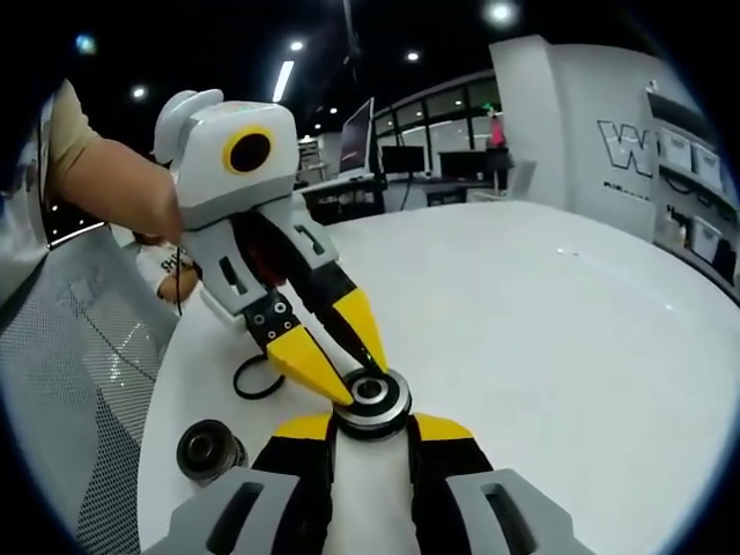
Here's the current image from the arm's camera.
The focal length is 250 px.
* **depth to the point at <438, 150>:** 3407 millimetres
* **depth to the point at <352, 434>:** 115 millimetres
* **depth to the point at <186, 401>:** 134 millimetres
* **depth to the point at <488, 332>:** 183 millimetres
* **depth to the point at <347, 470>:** 99 millimetres
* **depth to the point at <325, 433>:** 90 millimetres
